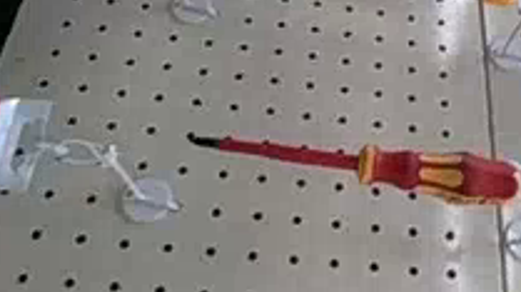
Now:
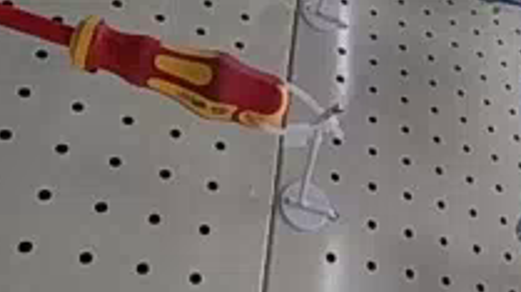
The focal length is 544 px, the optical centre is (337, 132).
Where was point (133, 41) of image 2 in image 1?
[400, 158]
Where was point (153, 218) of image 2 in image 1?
[412, 270]
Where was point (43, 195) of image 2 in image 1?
[333, 264]
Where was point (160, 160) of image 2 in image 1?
[407, 221]
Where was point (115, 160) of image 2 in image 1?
[376, 227]
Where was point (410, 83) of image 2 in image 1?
out of view
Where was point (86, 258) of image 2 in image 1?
out of view
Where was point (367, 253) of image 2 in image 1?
out of view
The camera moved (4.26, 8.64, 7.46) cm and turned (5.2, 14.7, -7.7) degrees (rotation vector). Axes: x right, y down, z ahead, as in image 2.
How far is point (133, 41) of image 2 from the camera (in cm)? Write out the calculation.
In image 1: (400, 158)
Lens distortion: small
Without the rotation = (400, 158) rotated by (-5.2, -14.7, 7.7) degrees = (252, 207)
Disparity in y = 207 − 41 = 166 px
Pixels from centre = 207 − 132 = 75 px
Depth = (focal length × move down − pixels from centre × move ahead) ÷ disparity = (544 × 8.64 − 75 × 7.46) ÷ 166 = (4700.16 − 559.5) ÷ 166 = 4140.66 ÷ 166 = 24.9 cm
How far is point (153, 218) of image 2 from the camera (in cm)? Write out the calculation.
In image 1: (412, 270)
Lens distortion: small
Without the rotation = (412, 270) rotated by (-5.2, -14.7, 7.7) degrees = (249, 324)
Disparity in y = 324 − 218 = 106 px
Pixels from centre = 324 − 132 = 192 px
Depth = (focal length × move down − pixels from centre × move ahead) ÷ disparity = (544 × 8.64 − 192 × 7.46) ÷ 106 = (4700.16 − 1432.32) ÷ 106 = 3267.84 ÷ 106 = 30.8 cm
